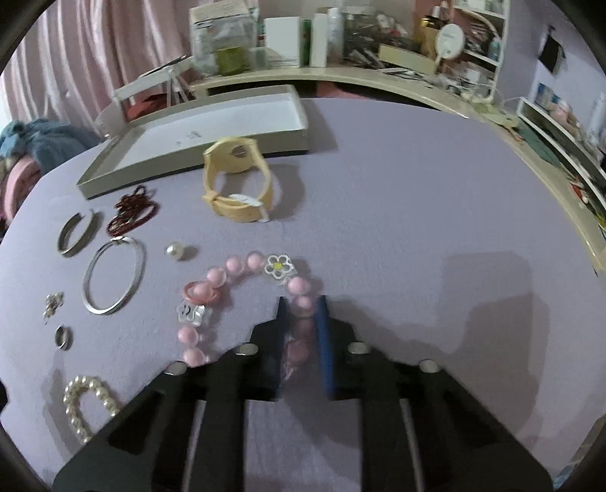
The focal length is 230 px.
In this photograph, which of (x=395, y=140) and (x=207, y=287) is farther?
(x=395, y=140)

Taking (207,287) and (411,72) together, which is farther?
(411,72)

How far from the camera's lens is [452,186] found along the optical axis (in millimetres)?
198

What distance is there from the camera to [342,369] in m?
0.07

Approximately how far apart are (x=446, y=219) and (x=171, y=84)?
712 millimetres

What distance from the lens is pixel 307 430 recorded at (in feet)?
0.29

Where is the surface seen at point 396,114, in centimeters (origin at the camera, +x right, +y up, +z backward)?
(14.8, 20.8, -30.5)

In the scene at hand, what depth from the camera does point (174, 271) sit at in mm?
145

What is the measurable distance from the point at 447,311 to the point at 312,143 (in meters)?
0.21

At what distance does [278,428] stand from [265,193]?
146 millimetres

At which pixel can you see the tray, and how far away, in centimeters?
[212, 125], 28.1 centimeters

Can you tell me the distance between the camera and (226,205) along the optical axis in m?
0.15

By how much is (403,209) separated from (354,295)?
88mm

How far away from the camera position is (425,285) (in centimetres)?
13.6

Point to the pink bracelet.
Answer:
[242,299]

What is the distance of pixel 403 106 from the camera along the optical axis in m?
0.33

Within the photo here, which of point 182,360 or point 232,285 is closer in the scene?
point 182,360

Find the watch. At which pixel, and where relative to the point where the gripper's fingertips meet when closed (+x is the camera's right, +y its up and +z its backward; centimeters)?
[237,182], offset (-6.0, 9.4, -7.0)

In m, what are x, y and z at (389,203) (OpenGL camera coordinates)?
(0.071, 0.036, -0.181)

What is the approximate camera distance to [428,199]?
7.26 inches
